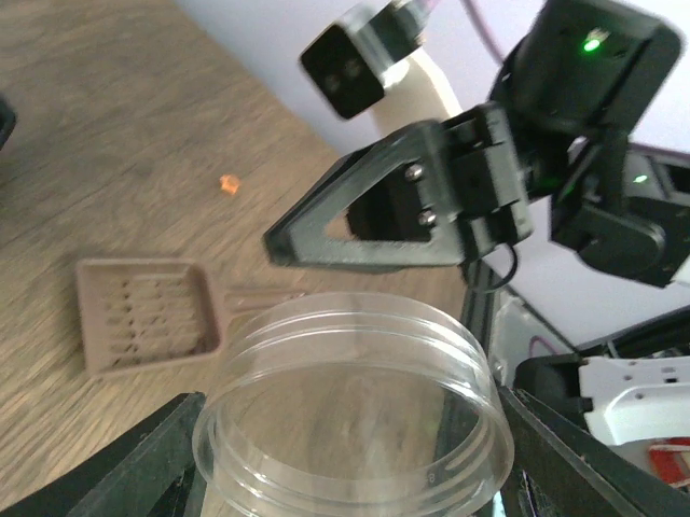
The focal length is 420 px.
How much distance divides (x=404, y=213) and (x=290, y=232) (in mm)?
58

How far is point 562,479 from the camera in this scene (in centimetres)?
6.5

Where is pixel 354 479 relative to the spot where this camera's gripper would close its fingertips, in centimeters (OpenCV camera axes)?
(0.1, 2.4, 1.7)

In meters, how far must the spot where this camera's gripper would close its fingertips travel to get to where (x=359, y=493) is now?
0.030

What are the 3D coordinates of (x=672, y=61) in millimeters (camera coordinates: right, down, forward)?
(151, -94, 196)

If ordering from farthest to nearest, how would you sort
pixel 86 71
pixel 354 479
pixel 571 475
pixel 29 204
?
pixel 86 71 → pixel 29 204 → pixel 354 479 → pixel 571 475

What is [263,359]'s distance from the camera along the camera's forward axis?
0.279 feet

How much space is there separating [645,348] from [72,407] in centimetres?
74.8

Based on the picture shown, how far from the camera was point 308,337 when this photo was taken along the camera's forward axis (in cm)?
8.8

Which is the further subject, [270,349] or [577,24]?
[577,24]

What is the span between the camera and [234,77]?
0.547 metres

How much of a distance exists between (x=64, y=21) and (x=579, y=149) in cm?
49.5

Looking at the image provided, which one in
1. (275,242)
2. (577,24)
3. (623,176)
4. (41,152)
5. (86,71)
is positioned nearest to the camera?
(275,242)

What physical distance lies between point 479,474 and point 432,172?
129 millimetres

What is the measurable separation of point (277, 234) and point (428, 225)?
6.8cm

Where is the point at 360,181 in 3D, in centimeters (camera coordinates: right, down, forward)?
(0.5, -3.4, 18.0)

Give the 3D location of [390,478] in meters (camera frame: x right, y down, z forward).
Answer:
(0.011, 0.057, 0.111)

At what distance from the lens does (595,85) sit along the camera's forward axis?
0.677 ft

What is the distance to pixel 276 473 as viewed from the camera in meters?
0.107

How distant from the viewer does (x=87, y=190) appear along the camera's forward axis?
35.5cm

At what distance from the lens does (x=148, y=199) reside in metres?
0.385

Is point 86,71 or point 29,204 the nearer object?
point 29,204

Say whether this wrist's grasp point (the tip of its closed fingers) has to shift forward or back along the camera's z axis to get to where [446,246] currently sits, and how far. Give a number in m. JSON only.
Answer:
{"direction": "forward", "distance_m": 0.098}

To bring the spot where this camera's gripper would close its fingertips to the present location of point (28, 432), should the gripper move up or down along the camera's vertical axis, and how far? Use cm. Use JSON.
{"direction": "down", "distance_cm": 7.0}

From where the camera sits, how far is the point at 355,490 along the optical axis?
4.35 inches

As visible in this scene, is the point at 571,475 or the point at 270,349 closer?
the point at 571,475

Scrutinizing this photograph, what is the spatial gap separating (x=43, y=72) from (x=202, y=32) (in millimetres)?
228
